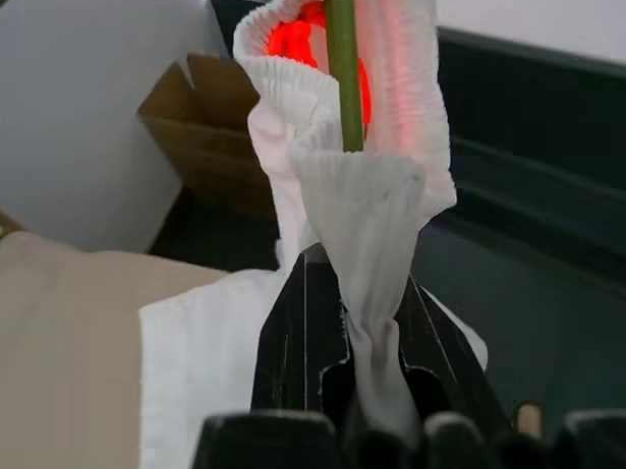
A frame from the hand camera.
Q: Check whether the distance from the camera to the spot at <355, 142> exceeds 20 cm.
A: no
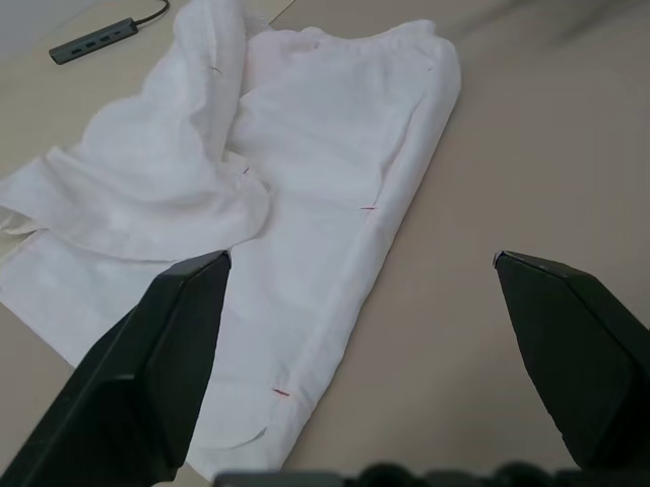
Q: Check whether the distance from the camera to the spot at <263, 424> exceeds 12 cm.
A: yes
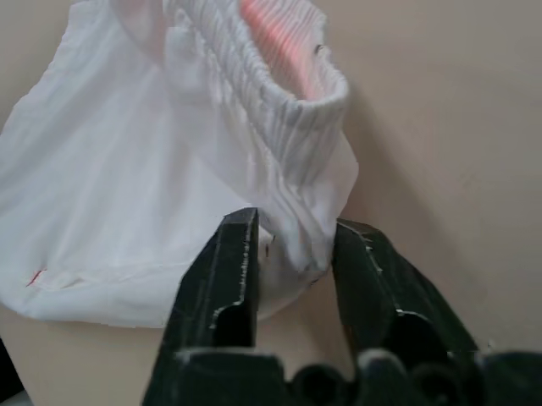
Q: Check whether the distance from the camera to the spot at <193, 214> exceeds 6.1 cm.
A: yes
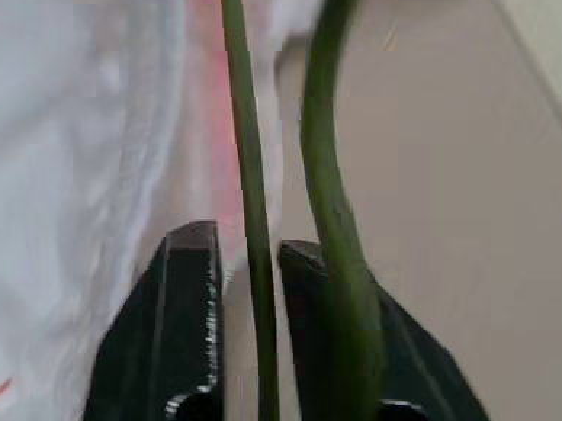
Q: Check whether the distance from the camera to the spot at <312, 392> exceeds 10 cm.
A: no
